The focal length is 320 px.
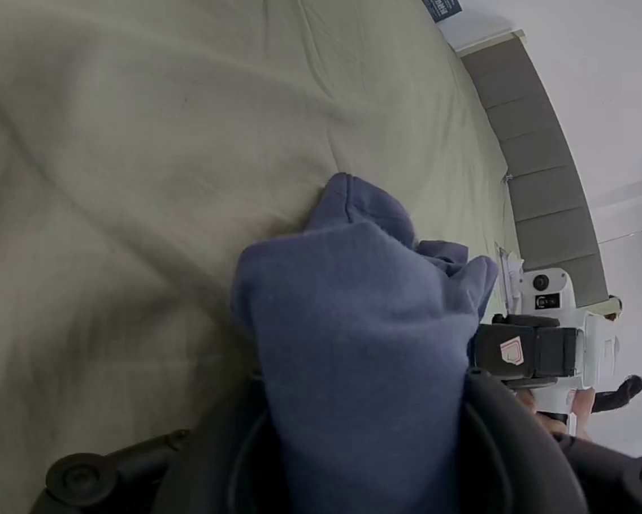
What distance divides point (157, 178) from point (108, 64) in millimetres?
41

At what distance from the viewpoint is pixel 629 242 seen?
3.040 metres

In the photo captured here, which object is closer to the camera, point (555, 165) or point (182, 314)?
point (182, 314)

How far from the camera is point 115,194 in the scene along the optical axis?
7.9cm

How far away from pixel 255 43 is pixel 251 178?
7.0 centimetres

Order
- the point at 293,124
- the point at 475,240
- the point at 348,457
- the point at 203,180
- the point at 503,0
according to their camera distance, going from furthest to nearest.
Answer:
1. the point at 503,0
2. the point at 475,240
3. the point at 293,124
4. the point at 203,180
5. the point at 348,457

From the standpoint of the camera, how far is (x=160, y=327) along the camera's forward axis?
0.284 feet

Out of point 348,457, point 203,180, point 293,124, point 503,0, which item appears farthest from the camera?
point 503,0

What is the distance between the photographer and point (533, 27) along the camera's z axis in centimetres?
95.0

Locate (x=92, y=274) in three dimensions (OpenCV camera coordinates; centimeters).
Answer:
(-6.0, 0.6, 7.1)

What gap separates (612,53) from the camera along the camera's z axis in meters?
0.953

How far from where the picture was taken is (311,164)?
157mm

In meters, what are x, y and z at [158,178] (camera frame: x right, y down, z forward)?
(-0.051, -0.023, 0.090)

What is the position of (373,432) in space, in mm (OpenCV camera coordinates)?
(12, 46, 76)

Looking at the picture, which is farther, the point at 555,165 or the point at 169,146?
the point at 555,165

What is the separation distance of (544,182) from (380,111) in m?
0.962

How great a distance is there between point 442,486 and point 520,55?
57.54 inches

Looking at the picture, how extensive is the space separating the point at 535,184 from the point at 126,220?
1.158 m

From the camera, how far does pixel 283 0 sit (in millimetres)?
152

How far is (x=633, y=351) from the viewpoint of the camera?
9.062ft

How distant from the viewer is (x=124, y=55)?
7.9 cm

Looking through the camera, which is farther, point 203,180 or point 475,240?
point 475,240

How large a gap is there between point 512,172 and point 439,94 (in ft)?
2.058
